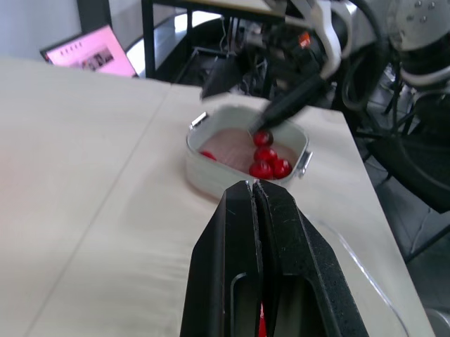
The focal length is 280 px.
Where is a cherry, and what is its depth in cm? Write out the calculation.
Location: (260, 170)
Opposite edges: (249, 169), (272, 169)
Size in pixels = 272 − 249 = 23 px
Actual size ≈ 3.1 cm
Distance = focal length × actual size ÷ size in pixels = 280 × 3.1 ÷ 23 = 37.7 cm
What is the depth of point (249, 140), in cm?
45.0
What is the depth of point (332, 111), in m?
0.64
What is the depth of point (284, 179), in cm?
31.8
